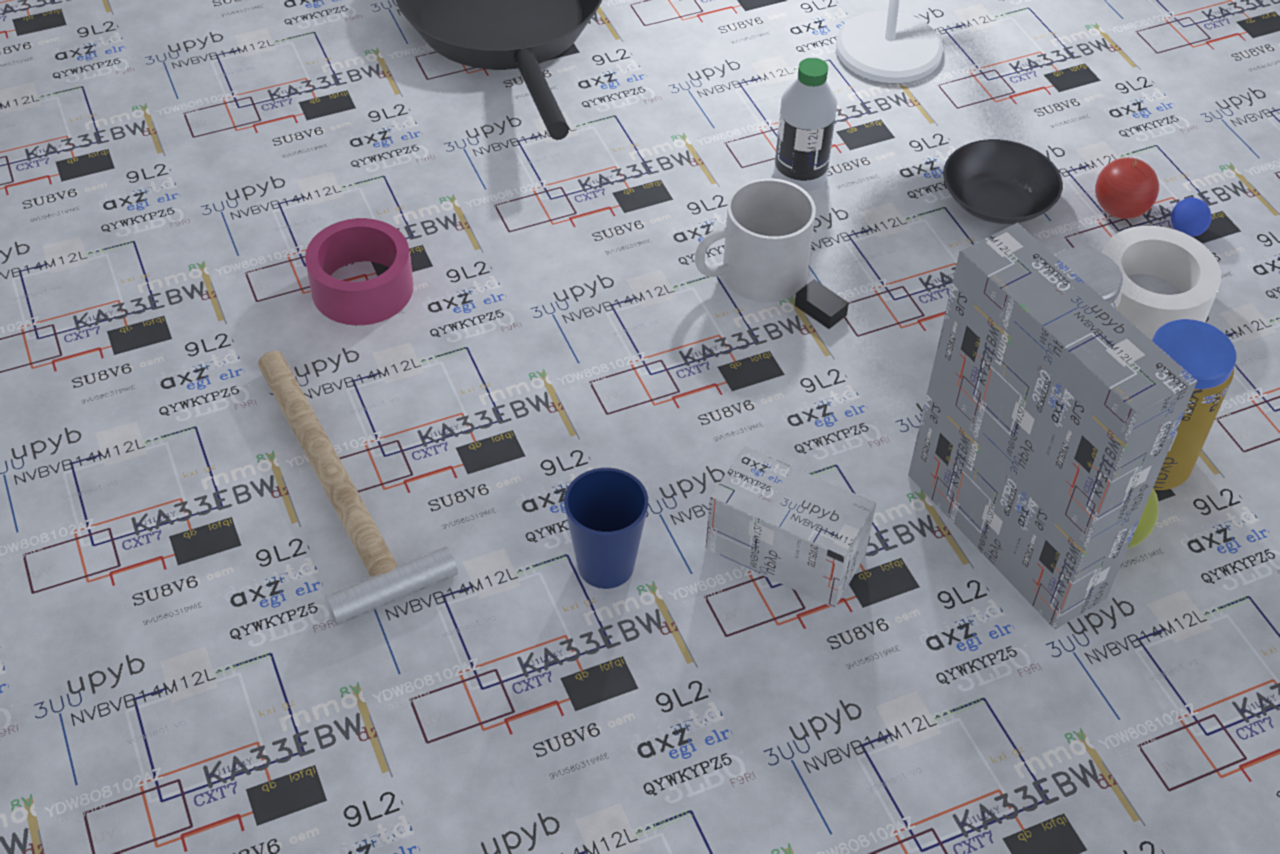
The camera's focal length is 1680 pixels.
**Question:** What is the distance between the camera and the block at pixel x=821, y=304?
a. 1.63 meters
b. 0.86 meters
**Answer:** a

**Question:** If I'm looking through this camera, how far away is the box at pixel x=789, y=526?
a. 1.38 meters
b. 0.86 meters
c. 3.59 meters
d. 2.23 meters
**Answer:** a

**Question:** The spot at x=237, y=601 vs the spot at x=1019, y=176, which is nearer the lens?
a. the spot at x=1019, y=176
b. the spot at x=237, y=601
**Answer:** b

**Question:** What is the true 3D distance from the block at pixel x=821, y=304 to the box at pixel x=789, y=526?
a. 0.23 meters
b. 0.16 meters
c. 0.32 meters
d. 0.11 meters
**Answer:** c

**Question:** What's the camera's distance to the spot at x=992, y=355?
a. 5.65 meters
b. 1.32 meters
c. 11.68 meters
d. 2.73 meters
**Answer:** b

